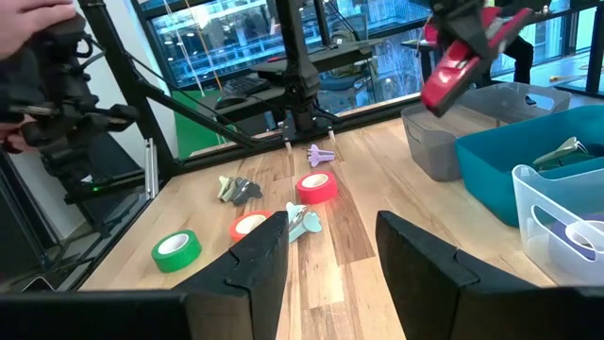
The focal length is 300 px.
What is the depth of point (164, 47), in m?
3.493
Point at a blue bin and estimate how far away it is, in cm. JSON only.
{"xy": [506, 146], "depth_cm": 40.1}
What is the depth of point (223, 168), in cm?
73.7
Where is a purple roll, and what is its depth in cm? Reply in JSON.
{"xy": [571, 237], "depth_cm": 24.0}
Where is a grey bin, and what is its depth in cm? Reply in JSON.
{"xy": [492, 107], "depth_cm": 52.6}
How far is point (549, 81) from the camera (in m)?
3.413
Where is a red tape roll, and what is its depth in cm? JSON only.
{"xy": [317, 185], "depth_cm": 47.6}
